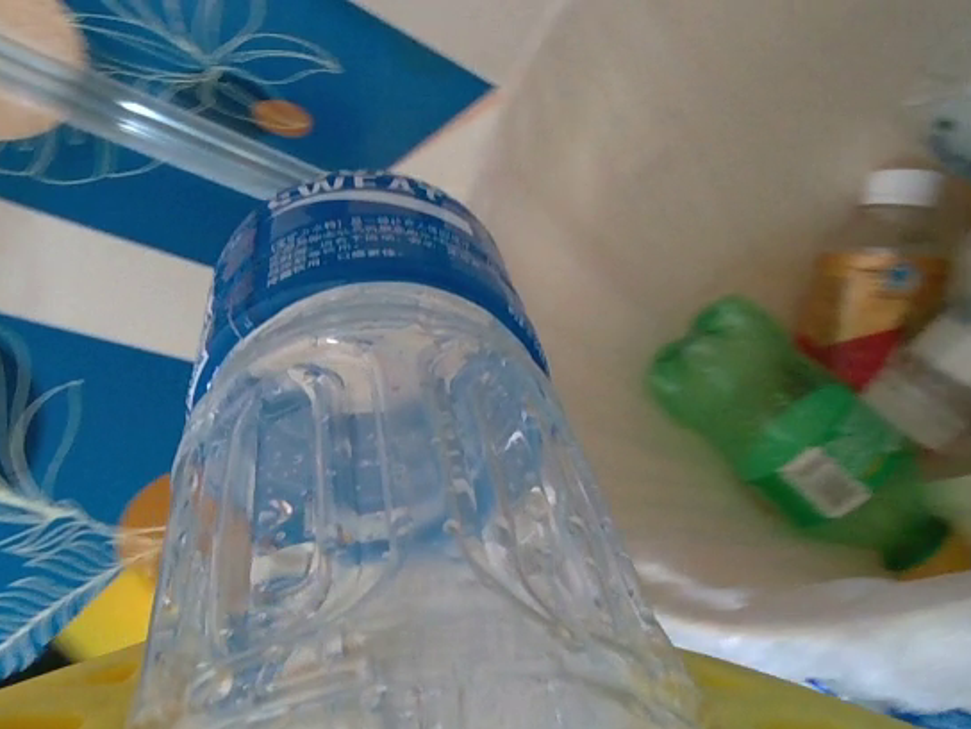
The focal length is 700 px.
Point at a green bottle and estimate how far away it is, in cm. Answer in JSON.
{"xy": [795, 433], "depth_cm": 30.1}
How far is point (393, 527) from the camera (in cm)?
8.0
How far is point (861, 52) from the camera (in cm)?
29.1
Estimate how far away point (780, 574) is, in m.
0.284
